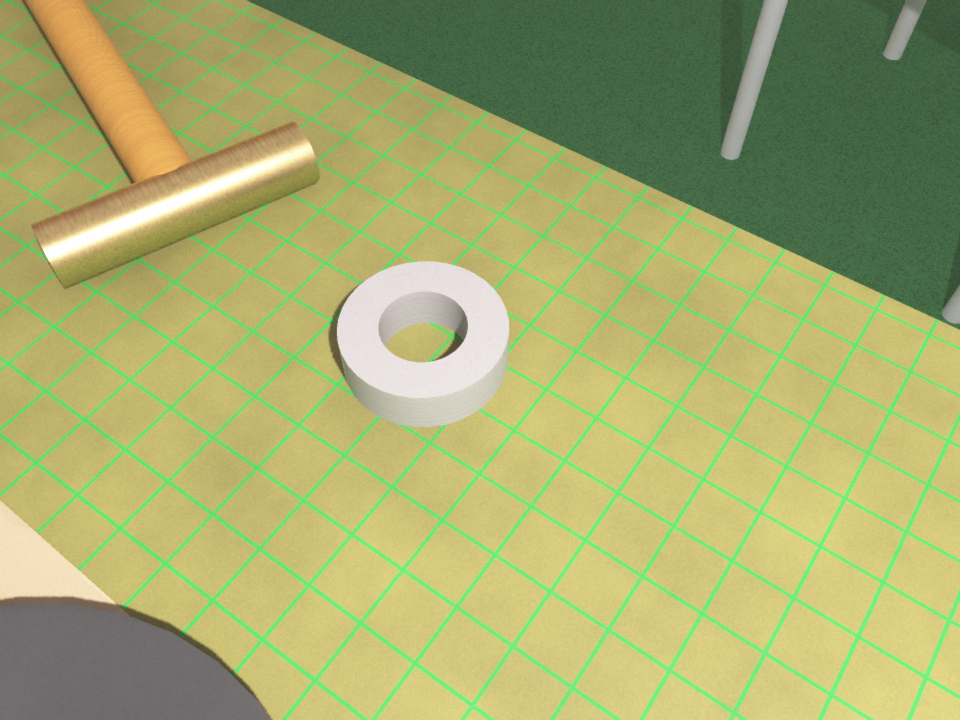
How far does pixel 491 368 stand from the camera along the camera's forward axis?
308mm

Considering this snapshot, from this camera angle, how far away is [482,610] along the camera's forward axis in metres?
0.278

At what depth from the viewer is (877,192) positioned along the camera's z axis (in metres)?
1.254

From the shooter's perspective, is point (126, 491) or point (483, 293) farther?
point (483, 293)

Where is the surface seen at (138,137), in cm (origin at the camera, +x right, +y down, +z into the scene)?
(-14.0, -9.1, 36.6)

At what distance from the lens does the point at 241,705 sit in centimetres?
24.1

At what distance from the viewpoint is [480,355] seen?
0.311 meters

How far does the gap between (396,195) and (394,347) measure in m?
0.081

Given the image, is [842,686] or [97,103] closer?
[842,686]

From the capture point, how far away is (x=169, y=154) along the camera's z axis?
361 mm

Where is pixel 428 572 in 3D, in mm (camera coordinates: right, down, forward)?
(-16, 68, 285)

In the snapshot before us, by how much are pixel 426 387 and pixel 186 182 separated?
0.440 feet

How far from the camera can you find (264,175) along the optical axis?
0.361 m

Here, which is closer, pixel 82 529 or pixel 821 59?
pixel 82 529

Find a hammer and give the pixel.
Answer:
[152,160]

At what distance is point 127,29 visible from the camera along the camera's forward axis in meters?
0.451

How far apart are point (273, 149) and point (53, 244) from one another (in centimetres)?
9.1

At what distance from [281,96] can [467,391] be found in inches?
7.84
